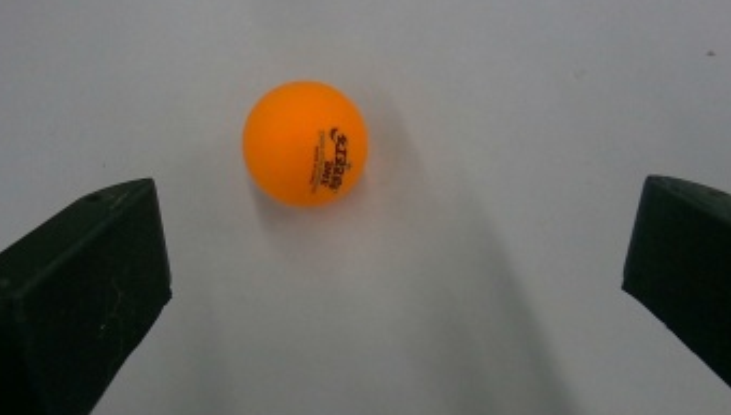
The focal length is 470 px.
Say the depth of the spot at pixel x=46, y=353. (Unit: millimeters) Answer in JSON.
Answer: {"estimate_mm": 58}
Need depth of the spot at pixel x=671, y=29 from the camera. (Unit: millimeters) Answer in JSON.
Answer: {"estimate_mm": 171}
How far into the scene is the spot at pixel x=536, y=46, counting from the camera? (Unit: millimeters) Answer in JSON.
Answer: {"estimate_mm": 175}
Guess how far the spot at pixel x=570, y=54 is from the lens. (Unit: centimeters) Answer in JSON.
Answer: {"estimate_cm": 17.2}
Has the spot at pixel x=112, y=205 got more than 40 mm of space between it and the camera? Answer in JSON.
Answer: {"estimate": true}
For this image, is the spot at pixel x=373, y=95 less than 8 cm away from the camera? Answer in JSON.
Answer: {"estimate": false}
